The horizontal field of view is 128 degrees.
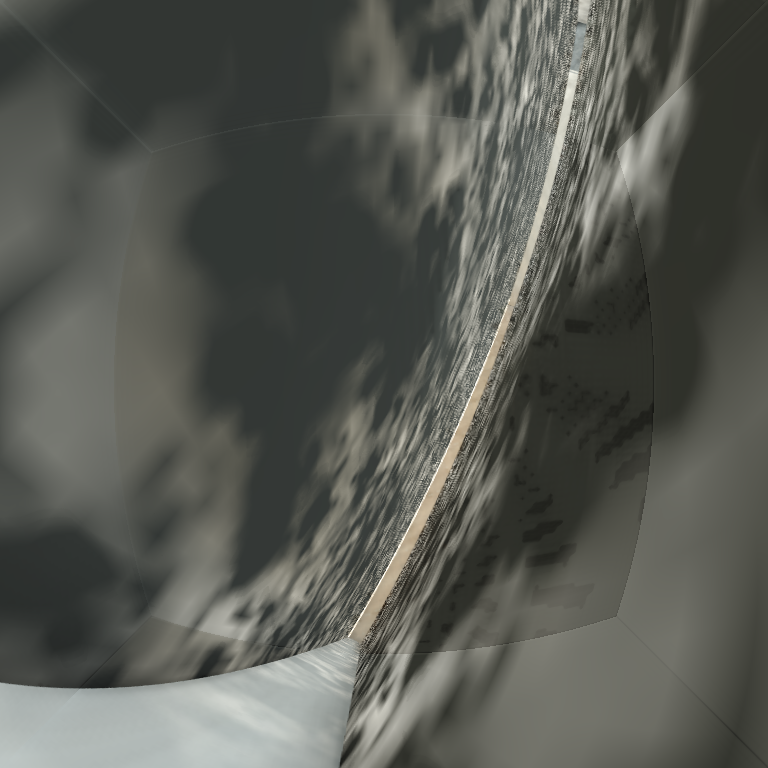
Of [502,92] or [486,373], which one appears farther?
[486,373]

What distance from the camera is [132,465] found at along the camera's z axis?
0.140ft

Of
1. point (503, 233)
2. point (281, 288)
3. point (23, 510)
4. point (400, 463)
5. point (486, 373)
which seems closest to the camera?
point (23, 510)

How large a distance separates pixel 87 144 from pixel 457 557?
0.145 metres

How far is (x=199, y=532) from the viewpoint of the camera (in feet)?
0.212

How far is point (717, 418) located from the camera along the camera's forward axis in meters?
0.017

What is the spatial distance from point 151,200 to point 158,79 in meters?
0.015

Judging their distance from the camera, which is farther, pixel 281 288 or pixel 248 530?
pixel 248 530

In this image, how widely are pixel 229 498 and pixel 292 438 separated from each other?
26mm

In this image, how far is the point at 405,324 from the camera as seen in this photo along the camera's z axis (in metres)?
0.152

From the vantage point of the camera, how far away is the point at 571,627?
24mm

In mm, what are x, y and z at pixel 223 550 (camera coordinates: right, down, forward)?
(-42, 44, 77)

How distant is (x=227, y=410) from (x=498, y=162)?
254 mm

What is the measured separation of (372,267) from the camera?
0.097 meters

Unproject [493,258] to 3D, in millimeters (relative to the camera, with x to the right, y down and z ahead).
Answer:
(137, -157, 396)

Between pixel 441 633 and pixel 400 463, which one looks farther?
pixel 400 463

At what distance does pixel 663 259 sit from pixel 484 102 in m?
0.155

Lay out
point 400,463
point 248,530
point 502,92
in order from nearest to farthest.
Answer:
1. point 248,530
2. point 502,92
3. point 400,463

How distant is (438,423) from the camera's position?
1.765 ft

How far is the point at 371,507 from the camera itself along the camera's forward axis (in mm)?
265

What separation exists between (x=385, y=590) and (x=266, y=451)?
156.0 cm

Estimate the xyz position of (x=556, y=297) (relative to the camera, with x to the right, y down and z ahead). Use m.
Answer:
(0.080, -0.040, 0.143)

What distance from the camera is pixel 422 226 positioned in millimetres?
121
